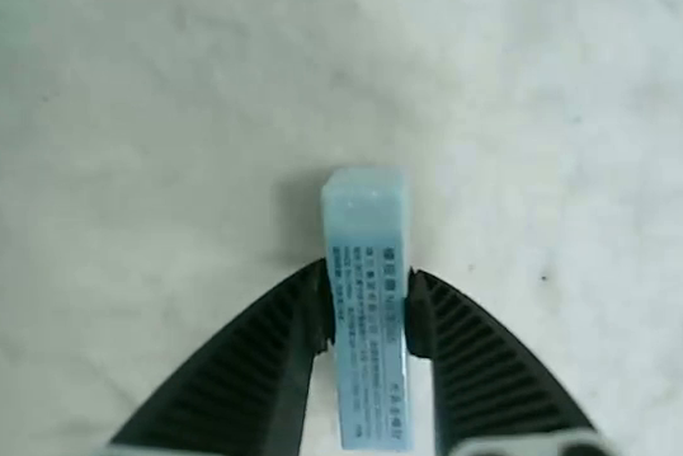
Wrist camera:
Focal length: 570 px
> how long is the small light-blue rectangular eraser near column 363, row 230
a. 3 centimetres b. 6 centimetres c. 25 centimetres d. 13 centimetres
b. 6 centimetres
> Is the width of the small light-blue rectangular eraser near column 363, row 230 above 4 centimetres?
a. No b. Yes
a. No
